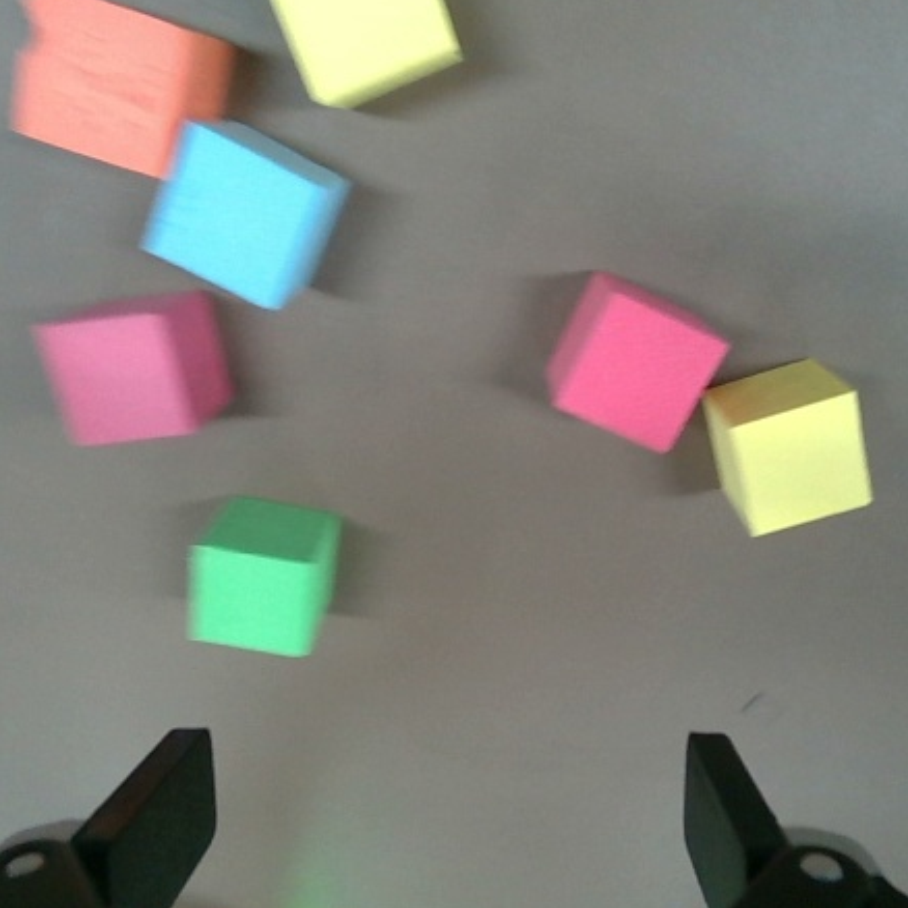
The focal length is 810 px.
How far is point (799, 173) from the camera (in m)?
0.40
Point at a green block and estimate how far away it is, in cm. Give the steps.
Position in the image: (264, 575)
Opposite edges: (247, 649), (273, 502)
Apparent size = sqrt((273 - 247)**2 + (649 - 502)**2) = 149 px
Real size ~ 8.3 cm
Distance from the camera = focal length * real size / apparent size = 810 * 8.3 / 149 = 45.1 cm
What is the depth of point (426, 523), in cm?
47.6
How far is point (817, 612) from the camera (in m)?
0.50
